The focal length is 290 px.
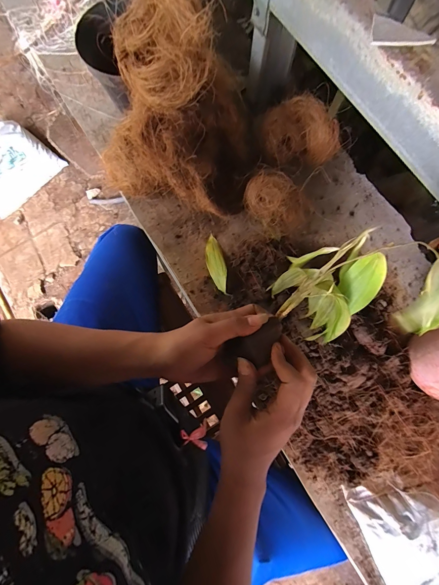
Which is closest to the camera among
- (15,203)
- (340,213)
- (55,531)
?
(55,531)

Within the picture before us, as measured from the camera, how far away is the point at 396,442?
42.8cm

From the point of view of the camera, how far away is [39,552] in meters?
0.199

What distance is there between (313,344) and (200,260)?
0.232 m

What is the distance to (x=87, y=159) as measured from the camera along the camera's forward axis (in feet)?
4.167

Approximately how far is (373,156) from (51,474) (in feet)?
3.774

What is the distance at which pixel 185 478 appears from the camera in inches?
15.90

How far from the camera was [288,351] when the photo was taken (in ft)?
1.037

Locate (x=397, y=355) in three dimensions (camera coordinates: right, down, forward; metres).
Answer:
(0.270, 0.096, 0.445)

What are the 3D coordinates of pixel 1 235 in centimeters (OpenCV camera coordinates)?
(-92.8, -24.1, 124.6)

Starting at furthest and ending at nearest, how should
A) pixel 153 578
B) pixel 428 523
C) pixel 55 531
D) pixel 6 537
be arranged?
pixel 428 523 > pixel 153 578 > pixel 55 531 > pixel 6 537

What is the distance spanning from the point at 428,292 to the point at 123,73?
437mm

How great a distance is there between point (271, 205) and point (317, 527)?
1.708ft

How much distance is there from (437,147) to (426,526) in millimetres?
478

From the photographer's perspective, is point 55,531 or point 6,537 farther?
point 55,531

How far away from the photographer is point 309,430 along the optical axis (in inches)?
17.64

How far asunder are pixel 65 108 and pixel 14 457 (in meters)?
1.552

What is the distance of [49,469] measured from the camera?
0.234 m

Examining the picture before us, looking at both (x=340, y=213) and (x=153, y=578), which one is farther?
(x=340, y=213)

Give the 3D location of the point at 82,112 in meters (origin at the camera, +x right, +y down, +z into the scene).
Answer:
(-0.275, -0.361, 0.588)

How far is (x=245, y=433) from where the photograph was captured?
29.5 centimetres

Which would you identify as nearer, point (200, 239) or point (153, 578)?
point (153, 578)

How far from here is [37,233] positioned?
4.015 ft
